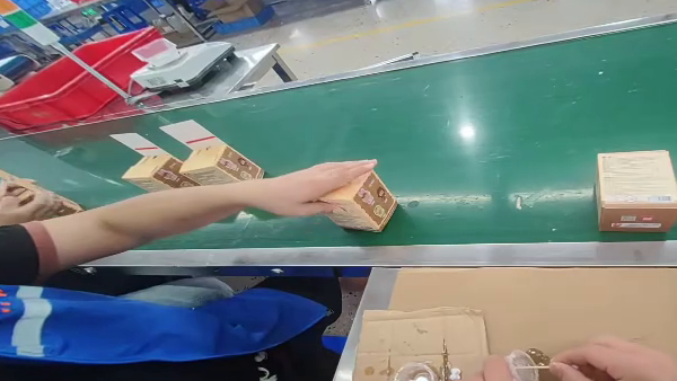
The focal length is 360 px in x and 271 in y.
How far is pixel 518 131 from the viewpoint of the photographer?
1.770 feet

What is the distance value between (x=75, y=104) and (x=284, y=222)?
1304 mm

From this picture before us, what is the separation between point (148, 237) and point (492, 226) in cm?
45.7

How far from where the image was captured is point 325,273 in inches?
29.67

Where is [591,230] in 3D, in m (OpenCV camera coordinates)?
(0.300, 0.063, 0.367)

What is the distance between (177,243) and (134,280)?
1.009 feet

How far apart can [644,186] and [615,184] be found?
0.028 metres

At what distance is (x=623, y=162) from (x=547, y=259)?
0.168 meters

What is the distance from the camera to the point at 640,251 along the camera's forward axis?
32.5 cm

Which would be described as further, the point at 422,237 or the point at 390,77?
the point at 390,77

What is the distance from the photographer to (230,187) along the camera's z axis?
50.2 centimetres

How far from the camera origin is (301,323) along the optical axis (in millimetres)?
687

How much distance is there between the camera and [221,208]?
1.685 ft

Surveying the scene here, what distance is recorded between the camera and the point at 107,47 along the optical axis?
5.999 feet

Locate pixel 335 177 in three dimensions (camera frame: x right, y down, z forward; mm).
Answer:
(0, -20, 469)

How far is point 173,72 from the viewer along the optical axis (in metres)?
1.343

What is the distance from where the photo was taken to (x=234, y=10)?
4250mm

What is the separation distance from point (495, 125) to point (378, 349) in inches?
18.83

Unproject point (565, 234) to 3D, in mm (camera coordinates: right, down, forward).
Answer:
(273, 70, 381)
